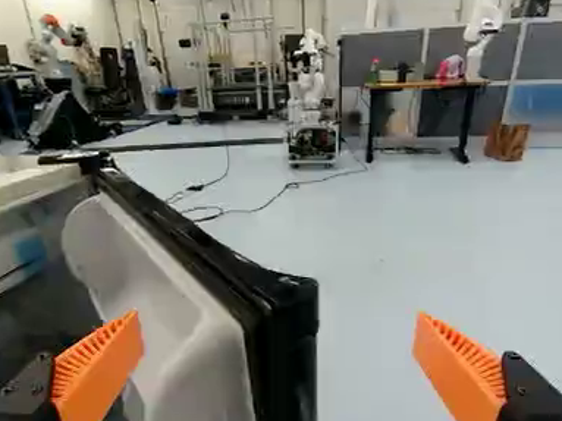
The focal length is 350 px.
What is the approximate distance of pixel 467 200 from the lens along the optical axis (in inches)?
100.57

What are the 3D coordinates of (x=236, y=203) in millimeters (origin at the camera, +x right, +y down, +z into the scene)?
(-342, -46, 2755)

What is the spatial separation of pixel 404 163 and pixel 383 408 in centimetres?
301.4

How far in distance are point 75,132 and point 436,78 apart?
468.5 cm

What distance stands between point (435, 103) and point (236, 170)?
89.04 inches

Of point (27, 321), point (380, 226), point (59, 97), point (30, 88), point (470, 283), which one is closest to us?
point (27, 321)

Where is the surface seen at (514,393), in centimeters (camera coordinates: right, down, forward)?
(8.1, 6.4, 11.5)

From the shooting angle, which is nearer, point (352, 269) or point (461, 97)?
point (352, 269)

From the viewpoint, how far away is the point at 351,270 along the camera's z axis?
67.64 inches

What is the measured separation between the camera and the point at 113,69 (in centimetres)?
809.2

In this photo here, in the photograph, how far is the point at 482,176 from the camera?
306.2cm

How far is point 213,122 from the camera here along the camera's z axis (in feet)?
23.78

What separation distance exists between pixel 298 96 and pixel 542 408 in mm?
3390

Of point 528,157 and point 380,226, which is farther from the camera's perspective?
point 528,157

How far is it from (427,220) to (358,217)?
0.43 metres

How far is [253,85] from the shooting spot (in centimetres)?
706.1

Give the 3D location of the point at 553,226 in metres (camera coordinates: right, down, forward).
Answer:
(1.649, 0.102, 2.087)

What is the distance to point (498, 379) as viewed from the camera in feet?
0.41

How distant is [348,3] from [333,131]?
6.05 meters

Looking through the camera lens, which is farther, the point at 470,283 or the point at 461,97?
the point at 461,97

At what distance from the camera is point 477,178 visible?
3.03m

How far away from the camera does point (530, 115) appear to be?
3.78m

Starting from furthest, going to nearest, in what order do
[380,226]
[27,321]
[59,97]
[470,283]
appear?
[59,97] > [380,226] > [470,283] > [27,321]
